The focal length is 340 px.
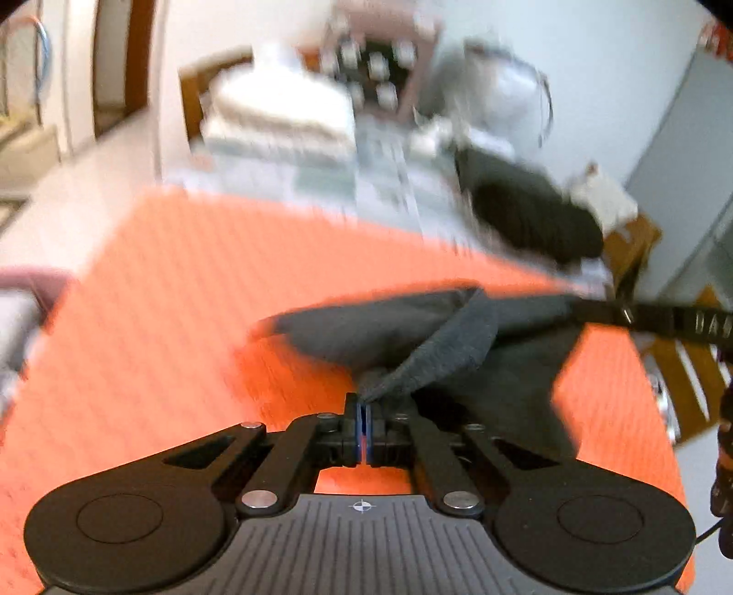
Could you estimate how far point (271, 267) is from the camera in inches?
13.51

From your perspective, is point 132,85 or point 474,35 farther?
point 132,85

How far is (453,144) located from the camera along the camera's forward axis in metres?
0.709

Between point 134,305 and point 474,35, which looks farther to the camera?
point 474,35

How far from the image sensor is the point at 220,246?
343 millimetres

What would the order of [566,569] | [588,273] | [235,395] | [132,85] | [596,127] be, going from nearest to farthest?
[566,569] < [235,395] < [588,273] < [596,127] < [132,85]

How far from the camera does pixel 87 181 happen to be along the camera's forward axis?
1.602 meters

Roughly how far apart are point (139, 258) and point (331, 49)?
72.0cm

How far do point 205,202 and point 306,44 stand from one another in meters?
0.805

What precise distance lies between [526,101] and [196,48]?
1011 millimetres

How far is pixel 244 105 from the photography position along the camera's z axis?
0.453 m

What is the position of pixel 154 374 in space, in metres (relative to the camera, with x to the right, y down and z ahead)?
(-0.163, 0.044, 0.233)

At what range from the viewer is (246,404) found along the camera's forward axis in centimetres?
24.2

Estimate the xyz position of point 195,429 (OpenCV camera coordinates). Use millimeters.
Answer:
(-119, 79, 217)

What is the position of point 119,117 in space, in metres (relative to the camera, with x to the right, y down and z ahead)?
(-2.434, -2.022, 2.358)

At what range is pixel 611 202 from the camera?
3.096ft

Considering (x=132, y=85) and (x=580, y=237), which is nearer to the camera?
(x=580, y=237)

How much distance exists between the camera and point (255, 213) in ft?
1.297

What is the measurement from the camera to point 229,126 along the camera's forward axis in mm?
486

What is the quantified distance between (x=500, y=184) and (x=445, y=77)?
621mm

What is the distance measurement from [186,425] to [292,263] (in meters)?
0.200

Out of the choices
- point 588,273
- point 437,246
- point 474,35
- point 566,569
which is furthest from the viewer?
point 474,35

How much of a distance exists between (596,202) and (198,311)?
1.312m
